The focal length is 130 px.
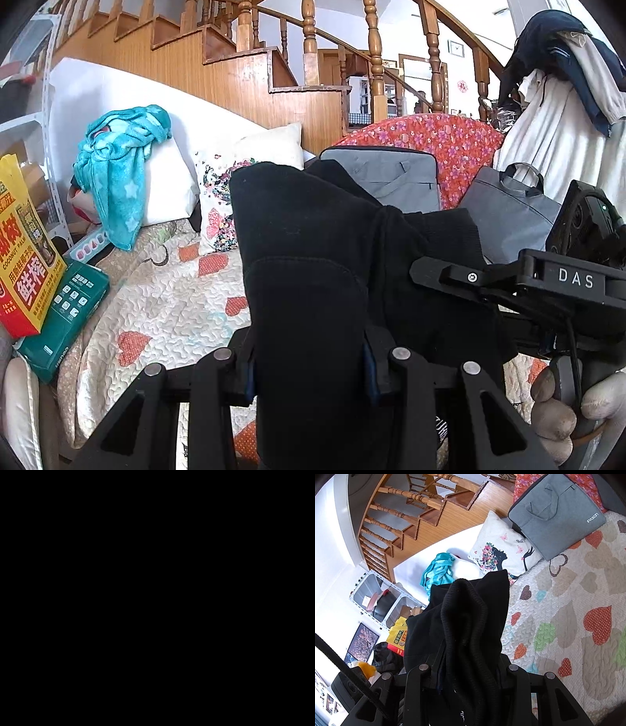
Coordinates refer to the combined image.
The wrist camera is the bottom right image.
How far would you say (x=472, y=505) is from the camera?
63.1cm

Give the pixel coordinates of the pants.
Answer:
(468, 624)

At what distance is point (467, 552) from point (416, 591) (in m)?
1.25

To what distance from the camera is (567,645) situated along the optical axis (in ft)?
0.78

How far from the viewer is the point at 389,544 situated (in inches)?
48.13

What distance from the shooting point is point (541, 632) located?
1.146 feet

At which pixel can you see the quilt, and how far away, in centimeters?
(572, 612), 27.0 centimeters

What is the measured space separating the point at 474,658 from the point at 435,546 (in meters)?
1.13

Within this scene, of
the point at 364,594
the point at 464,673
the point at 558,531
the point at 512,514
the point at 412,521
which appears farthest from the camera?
the point at 364,594

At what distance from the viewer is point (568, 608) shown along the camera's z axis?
0.943ft

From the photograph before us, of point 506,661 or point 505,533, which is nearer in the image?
point 506,661

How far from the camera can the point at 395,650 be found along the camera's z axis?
0.64 metres

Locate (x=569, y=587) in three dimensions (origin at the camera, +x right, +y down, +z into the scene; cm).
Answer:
(31.2, -4.6, 31.1)

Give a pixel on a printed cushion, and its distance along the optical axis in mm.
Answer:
(501,550), 590 mm

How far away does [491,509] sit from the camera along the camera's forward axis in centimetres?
61.2

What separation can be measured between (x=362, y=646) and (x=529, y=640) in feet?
8.96

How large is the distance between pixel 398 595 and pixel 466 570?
715 millimetres

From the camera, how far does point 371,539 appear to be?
57.53 inches

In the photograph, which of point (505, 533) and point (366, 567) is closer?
point (505, 533)

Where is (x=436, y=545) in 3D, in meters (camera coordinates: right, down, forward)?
(-0.284, -0.482, 1.007)
